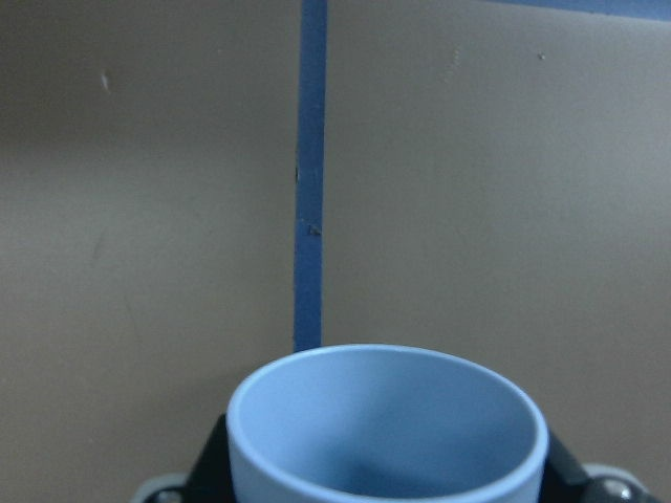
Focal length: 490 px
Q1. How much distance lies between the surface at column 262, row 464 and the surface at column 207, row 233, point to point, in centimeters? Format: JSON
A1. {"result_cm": 8.5}

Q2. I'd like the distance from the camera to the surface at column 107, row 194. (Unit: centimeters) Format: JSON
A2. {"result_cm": 17.0}

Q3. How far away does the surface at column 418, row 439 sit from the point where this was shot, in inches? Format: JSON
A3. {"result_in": 5.6}

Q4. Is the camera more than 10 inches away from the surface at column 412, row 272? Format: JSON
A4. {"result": false}

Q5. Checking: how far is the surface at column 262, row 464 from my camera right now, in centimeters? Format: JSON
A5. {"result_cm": 12.1}

